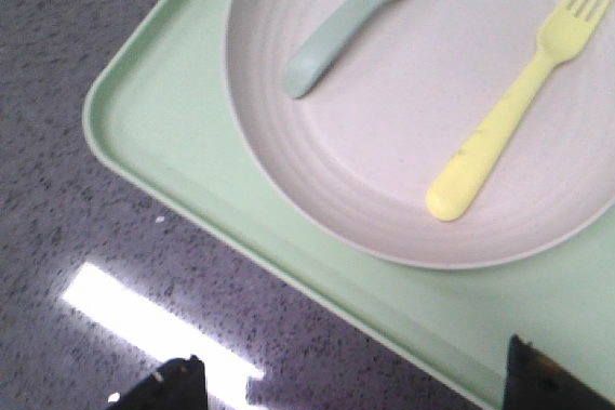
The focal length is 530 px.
Should a planner that only sees the right half of the picture be able to grasp the light green tray near <601, 302>? yes
If a hook dragged the light green tray near <601, 302> horizontally until it reached the nearer side edge of the picture, would it move right or left? right
